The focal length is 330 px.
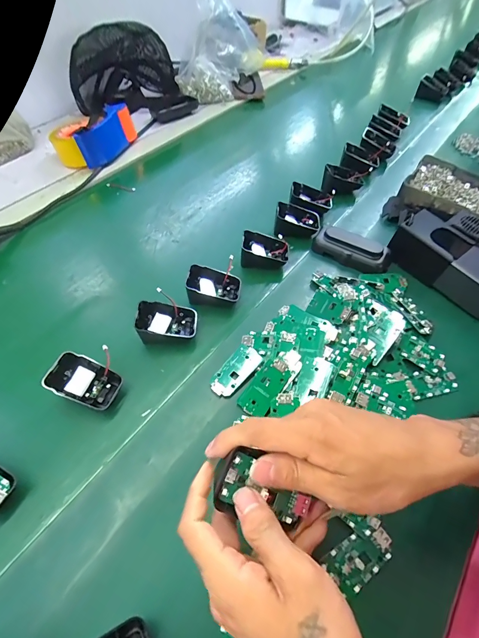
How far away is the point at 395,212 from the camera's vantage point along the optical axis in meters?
0.53

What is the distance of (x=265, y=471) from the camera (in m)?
0.22

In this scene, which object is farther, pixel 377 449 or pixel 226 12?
pixel 226 12

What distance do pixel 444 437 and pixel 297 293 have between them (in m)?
0.25

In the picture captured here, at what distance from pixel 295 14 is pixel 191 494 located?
5.266 feet

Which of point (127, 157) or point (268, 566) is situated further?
point (127, 157)

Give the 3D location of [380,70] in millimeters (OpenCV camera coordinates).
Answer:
(442, -777, 1047)

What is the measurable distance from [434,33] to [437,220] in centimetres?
123.8

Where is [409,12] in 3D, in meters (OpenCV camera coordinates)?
(0.757, -1.370, 1.494)

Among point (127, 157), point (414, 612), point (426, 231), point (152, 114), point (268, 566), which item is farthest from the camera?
point (152, 114)

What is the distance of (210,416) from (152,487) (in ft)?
0.27

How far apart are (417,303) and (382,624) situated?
1.111 ft

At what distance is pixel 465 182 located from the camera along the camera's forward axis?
56.3 centimetres

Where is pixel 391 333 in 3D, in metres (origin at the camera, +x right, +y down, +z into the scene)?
(0.169, 0.016, 0.372)

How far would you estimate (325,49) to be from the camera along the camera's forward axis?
1.10 meters

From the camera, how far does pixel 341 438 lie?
212mm

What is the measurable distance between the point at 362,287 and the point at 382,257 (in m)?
0.10

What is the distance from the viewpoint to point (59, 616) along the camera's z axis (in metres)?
0.24

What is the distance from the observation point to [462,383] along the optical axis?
377 mm

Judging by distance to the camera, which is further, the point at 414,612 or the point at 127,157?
the point at 127,157

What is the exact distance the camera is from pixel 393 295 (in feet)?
1.42

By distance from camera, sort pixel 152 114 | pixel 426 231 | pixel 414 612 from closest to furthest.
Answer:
1. pixel 414 612
2. pixel 426 231
3. pixel 152 114

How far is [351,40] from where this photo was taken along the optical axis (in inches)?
39.82
